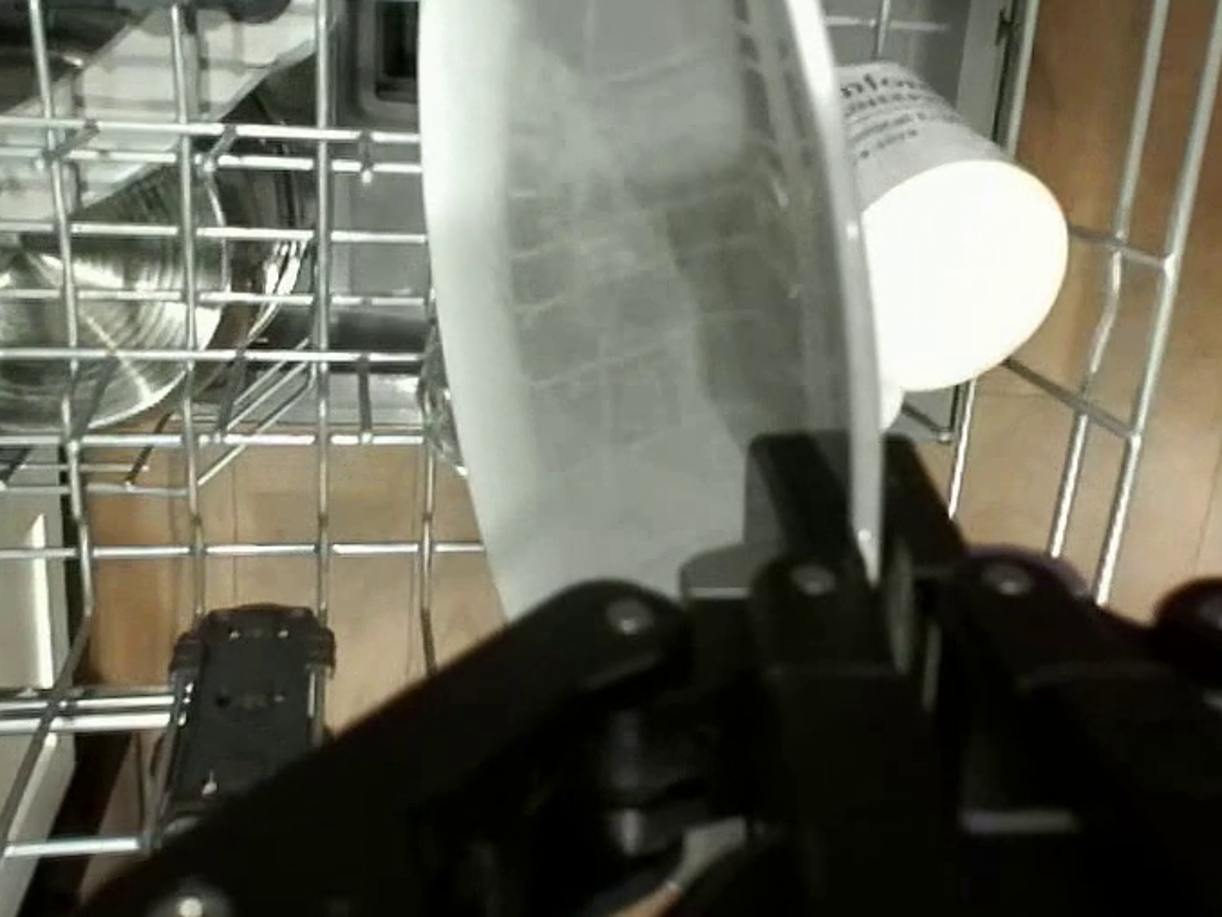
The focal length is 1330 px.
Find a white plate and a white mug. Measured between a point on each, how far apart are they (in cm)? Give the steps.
White plate: at (639, 161), depth ≈ 21.9 cm
White mug: at (960, 216), depth ≈ 40.2 cm
Difference in the image plane ≈ 10.4 cm
Depth difference = 40.2 - 21.9 = 18.3 cm
Straight-line distance = √(difference in the image plane² + depth difference²) = √(10.4² + 18.3²) = 21.0 cm
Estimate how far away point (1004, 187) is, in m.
0.401
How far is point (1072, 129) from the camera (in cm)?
114.4
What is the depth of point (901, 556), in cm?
14.5
